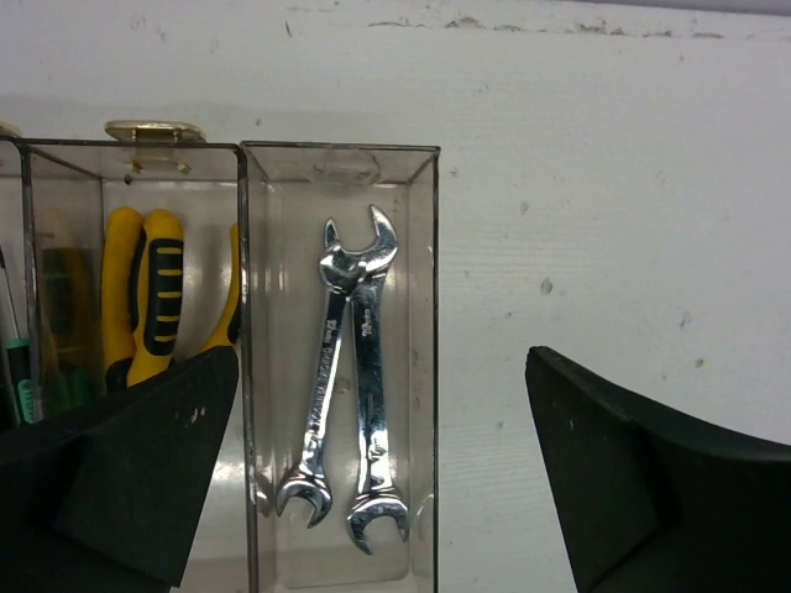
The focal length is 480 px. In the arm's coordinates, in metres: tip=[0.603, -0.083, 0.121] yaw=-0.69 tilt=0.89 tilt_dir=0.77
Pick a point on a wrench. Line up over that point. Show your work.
Wrench: pixel (341, 268)
Where the gripper would land: (362, 334)
Gap right in the image ~ -0.011 m
Gap up in the image ~ 0.035 m
Image right, in the arm's axes = (cos(yaw), sin(yaw)) = (cos(-0.69), sin(-0.69)) = (0.771, -0.637)
Image up, in the arm's axes = (-sin(yaw), cos(yaw)) = (0.637, 0.771)
Move = gap right * image right + gap up * image up = -0.011 * (0.771, -0.637) + 0.035 * (0.637, 0.771) = (0.014, 0.034) m
Target = tip + move = (0.603, -0.083) + (0.014, 0.034) = (0.617, -0.049) m
Distance to move = sqrt(0.014**2 + 0.034**2) = 0.037 m
Lined up already (within 0.02 m)? 0.037 >= 0.02, so no
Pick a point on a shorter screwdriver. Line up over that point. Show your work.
Shorter screwdriver: pixel (17, 349)
Where the gripper would land: (362, 334)
Gap right in the image ~ -0.165 m
Gap up in the image ~ -0.004 m
Image right, in the arm's axes = (cos(yaw), sin(yaw)) = (cos(-0.69), sin(-0.69)) = (0.771, -0.637)
Image up, in the arm's axes = (-sin(yaw), cos(yaw)) = (0.637, 0.771)
Move = gap right * image right + gap up * image up = -0.165 * (0.771, -0.637) + (-0.004) * (0.637, 0.771) = (-0.130, 0.102) m
Target = tip + move = (0.603, -0.083) + (-0.130, 0.102) = (0.473, 0.019) m
Distance to move = sqrt((-0.130)**2 + 0.102**2) = 0.165 m
Lined up already (within 0.02 m)? 0.165 >= 0.02, so no
